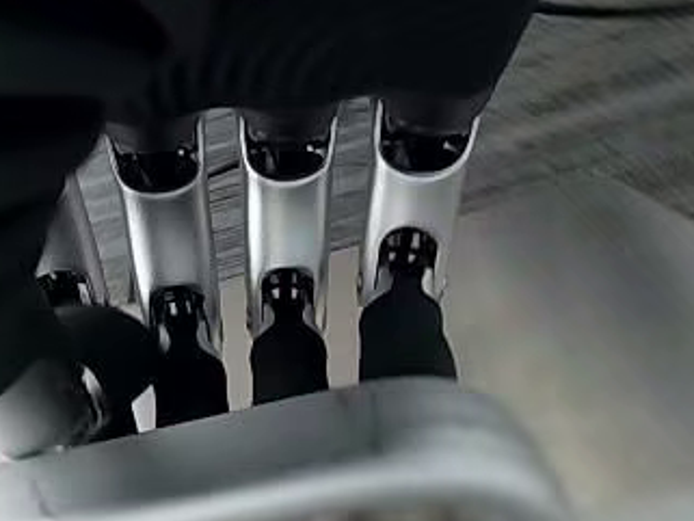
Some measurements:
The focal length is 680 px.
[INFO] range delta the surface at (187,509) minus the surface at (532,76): -522 mm.
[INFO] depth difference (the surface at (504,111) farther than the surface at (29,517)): 530 mm.
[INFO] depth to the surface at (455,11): 74 mm.
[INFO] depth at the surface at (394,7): 69 mm.
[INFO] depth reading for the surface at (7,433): 75 mm.
